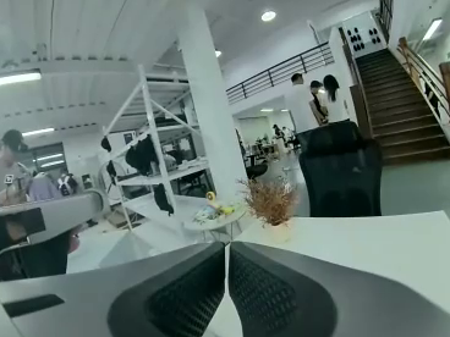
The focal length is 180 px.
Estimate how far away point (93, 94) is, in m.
3.014
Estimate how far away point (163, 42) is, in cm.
195.4
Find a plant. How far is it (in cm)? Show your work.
Position in the image: (272, 197)
Edge pixels: (246, 201), (295, 201)
Size in the image = 295 − 246 = 49 px
Real size ≈ 17.4 cm
Distance = focal length × real size / size in the image = 180 × 17.4 / 49 = 63.9 cm
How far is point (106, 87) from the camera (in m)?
2.947
